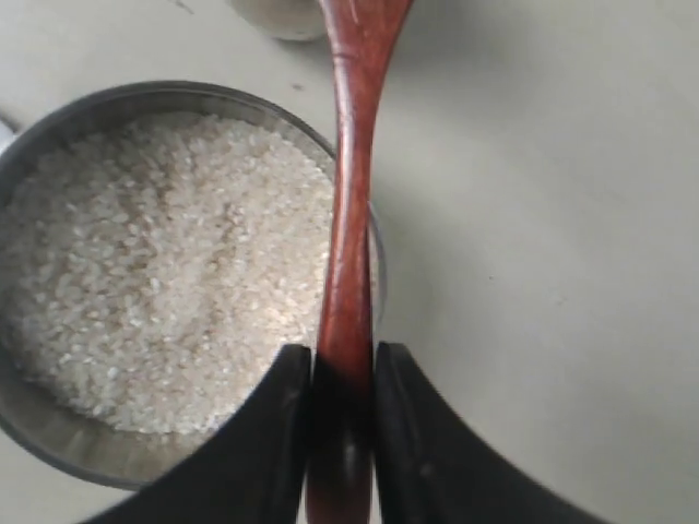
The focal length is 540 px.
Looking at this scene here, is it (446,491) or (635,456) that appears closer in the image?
(446,491)

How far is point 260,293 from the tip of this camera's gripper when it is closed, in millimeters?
99

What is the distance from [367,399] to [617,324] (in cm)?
23.6

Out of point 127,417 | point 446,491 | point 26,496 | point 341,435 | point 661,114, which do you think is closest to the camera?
point 446,491

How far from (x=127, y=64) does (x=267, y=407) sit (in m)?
0.190

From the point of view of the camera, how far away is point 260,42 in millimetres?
239

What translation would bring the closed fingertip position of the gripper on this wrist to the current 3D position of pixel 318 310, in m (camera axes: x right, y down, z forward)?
(-0.011, -0.004, 0.091)

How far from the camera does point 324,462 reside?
0.101m

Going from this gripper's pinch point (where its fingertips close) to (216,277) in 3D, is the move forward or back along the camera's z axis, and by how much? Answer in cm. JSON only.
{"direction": "forward", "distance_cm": 9.2}

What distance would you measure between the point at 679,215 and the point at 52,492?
1.110ft

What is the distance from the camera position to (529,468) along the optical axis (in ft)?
0.956

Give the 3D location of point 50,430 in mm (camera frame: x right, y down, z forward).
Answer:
(-100, 64, 183)

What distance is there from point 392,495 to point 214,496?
36mm

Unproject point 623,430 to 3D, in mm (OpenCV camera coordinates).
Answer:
(152, 105, 300)

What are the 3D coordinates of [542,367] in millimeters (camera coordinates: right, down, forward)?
(103, 67, 286)

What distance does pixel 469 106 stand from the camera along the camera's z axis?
0.859ft

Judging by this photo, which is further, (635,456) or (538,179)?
(635,456)

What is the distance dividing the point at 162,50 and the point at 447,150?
136 millimetres

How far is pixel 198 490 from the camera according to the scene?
2.56 inches

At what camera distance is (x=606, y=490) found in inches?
11.92

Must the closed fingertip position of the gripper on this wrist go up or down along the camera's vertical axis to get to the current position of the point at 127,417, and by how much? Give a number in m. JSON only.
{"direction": "down", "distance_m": 0.034}

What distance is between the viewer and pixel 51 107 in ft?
0.733

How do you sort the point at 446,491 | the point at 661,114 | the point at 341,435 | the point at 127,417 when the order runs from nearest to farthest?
the point at 446,491
the point at 341,435
the point at 127,417
the point at 661,114

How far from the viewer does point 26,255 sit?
0.602 feet

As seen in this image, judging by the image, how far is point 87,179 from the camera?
0.189m

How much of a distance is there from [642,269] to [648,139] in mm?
69

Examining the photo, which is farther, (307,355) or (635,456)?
(635,456)
